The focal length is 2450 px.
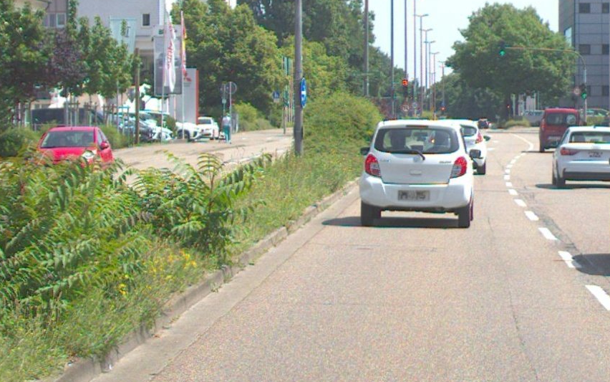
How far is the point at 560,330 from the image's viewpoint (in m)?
18.7

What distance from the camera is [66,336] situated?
14164mm

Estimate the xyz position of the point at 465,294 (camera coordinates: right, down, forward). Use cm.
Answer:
(145, 93, 2228)

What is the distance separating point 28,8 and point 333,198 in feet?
139

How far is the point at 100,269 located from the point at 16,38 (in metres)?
64.9

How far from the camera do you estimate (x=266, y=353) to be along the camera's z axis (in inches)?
655

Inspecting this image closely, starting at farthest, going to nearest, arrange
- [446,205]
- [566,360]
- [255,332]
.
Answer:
1. [446,205]
2. [255,332]
3. [566,360]

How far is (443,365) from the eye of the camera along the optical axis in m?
15.8

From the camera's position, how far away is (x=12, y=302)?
553 inches

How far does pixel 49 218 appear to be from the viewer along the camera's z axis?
48.1ft

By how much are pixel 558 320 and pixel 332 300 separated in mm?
2474

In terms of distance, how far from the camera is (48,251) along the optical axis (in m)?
14.5

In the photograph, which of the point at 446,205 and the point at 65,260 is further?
the point at 446,205

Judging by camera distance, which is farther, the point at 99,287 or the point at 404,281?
the point at 404,281

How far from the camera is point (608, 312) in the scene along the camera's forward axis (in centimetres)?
2053

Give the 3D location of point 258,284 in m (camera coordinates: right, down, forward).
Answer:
(-0.44, 0.87, 22.94)

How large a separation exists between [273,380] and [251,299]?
20.6ft

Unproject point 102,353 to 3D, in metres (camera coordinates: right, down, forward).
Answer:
(-1.23, 0.98, 14.92)

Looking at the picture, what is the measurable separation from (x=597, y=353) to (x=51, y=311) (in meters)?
4.25

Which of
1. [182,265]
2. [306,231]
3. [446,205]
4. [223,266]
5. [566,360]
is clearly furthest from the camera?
[446,205]

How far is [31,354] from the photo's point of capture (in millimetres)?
12715

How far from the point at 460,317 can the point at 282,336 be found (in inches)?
90.2

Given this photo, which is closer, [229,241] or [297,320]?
[297,320]
